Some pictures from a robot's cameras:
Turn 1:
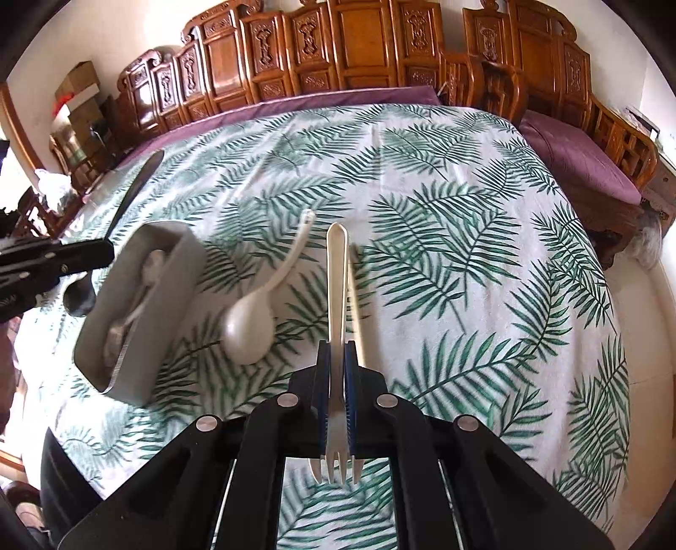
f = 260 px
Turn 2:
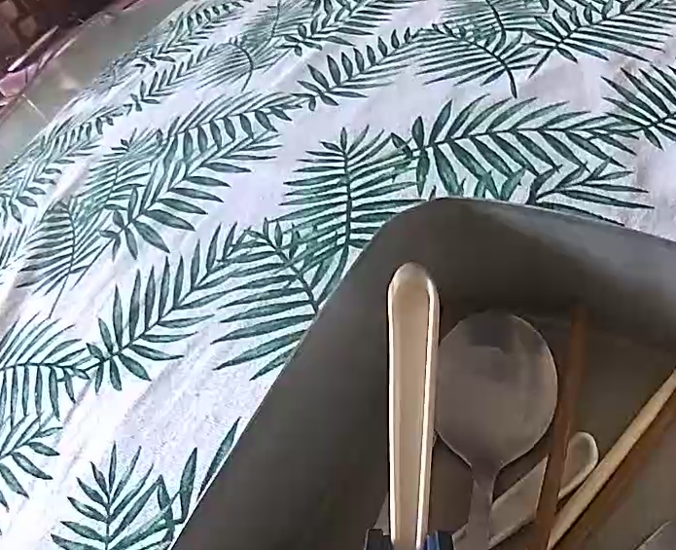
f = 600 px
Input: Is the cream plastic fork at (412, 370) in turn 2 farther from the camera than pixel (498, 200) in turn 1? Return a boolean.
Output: False
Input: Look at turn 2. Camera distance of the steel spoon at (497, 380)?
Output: Approximately 18.1 centimeters
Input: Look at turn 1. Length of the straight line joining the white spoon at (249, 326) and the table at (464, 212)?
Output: Approximately 25.9 centimeters
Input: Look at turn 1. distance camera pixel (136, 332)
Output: Approximately 18.3 centimeters
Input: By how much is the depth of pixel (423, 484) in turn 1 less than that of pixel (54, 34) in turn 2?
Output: 136.3 centimeters
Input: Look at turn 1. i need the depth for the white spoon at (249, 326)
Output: Approximately 20.2 centimeters
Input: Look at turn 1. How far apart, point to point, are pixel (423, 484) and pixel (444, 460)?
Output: Approximately 2.5 centimeters
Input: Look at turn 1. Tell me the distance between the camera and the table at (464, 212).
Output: Approximately 26.9 centimeters
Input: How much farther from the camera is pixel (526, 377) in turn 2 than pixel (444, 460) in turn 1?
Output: 11.5 centimeters
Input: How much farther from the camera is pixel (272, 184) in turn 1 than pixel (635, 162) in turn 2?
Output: 9.8 centimeters
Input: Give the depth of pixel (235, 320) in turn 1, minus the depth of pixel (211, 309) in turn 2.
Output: -7.4 centimeters
